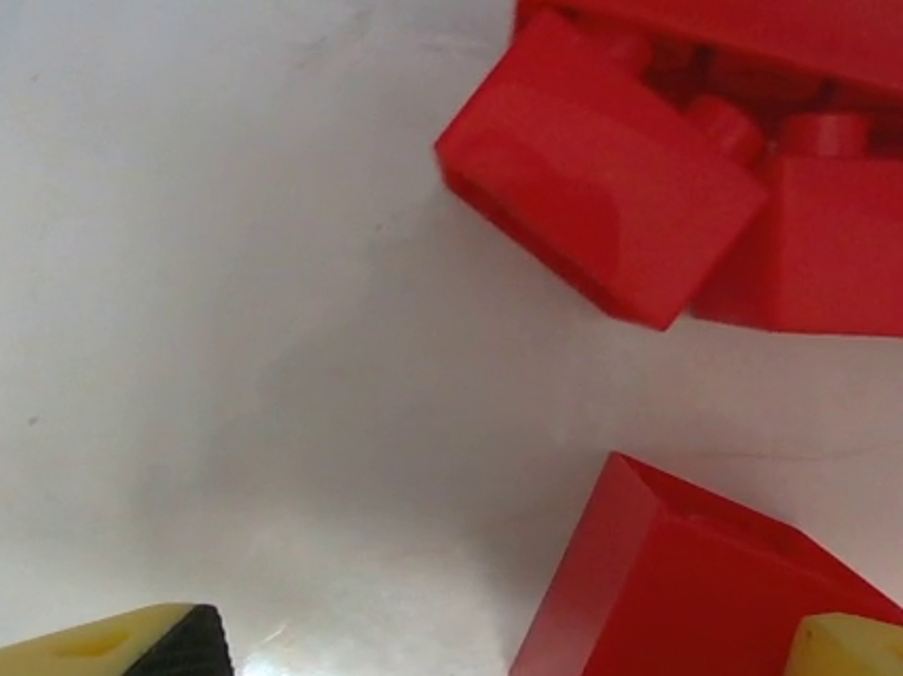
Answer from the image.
the red brick located at (667, 670) lateral offset from jaws	Right by 1.5 cm
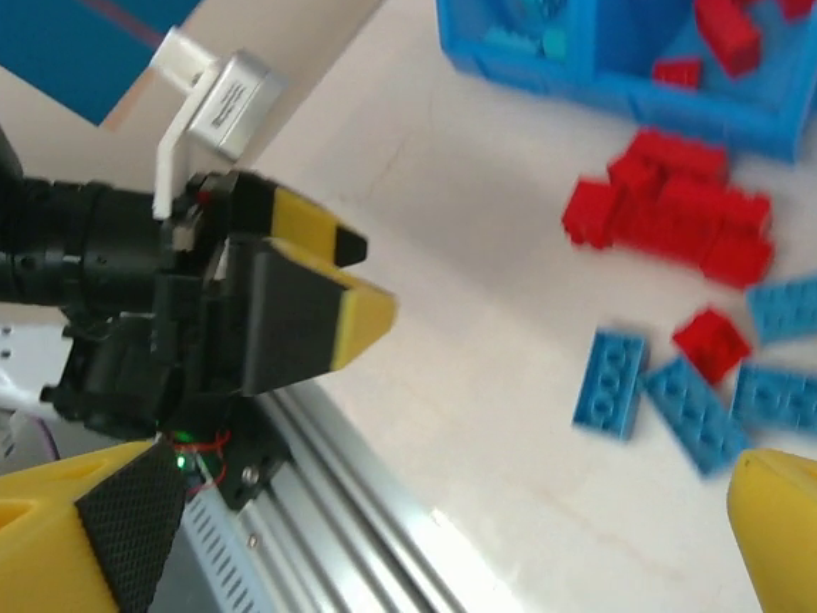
the blue bricks lateral offset from jaws	Right by 9.9 cm
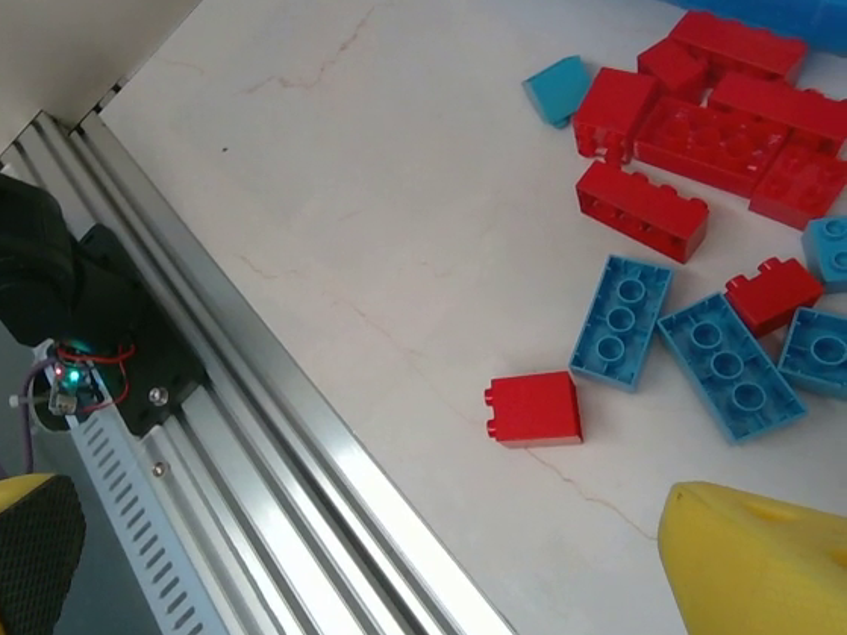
the lone red brick lateral offset from jaws	Right by 8.2 cm
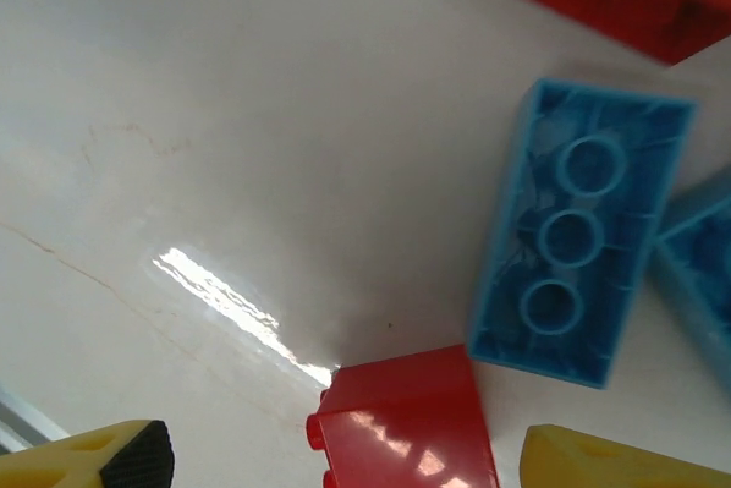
the small red brick lateral offset from jaws	Right by 1.5 cm
